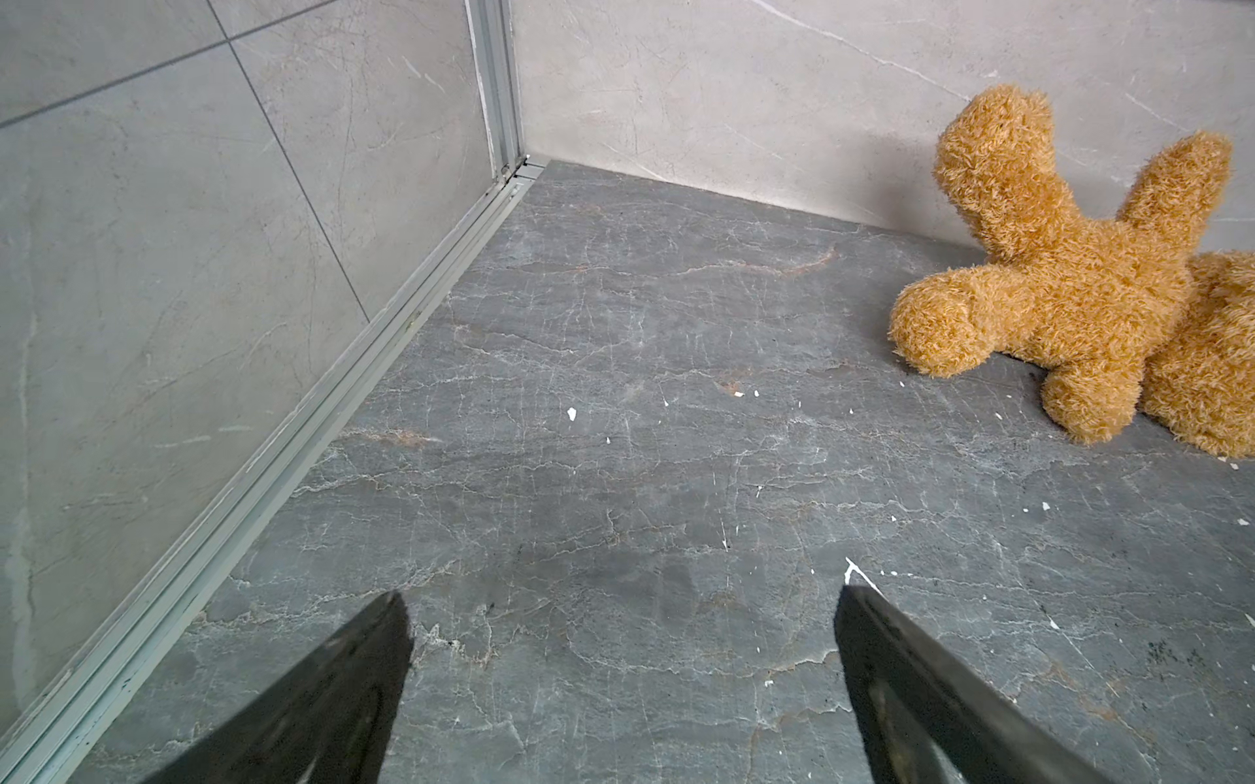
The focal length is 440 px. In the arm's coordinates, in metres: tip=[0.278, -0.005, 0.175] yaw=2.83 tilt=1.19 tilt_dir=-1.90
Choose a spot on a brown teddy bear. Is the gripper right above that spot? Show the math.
Brown teddy bear: pixel (1074, 300)
Spot straight below the gripper: (608, 714)
Error right in the image ≈ 0.338 m
Error up in the image ≈ 0.229 m
Image right, in the arm's axes = (cos(yaw), sin(yaw)) = (cos(2.83), sin(2.83)) = (-0.952, 0.307)
Image up, in the arm's axes = (-sin(yaw), cos(yaw)) = (-0.307, -0.952)
Move = error right × image right + error up × image up = 0.338 × (-0.952, 0.307) + 0.229 × (-0.307, -0.952) = (-0.392, -0.114) m
Goal = tip + move = (0.278, -0.005) + (-0.392, -0.114) = (-0.114, -0.119) m
Length of the move = √((-0.392)² + (-0.114)²) = 0.408 m
Lined up (within 0.02 m)? 0.408 ≥ 0.02, so no
